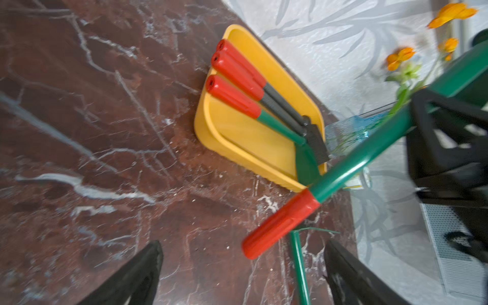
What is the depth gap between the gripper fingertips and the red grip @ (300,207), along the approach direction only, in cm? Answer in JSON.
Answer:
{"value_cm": 8.8}
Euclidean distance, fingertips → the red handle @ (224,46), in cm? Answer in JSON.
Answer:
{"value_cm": 25.7}
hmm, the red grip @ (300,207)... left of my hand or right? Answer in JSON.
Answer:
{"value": "right"}
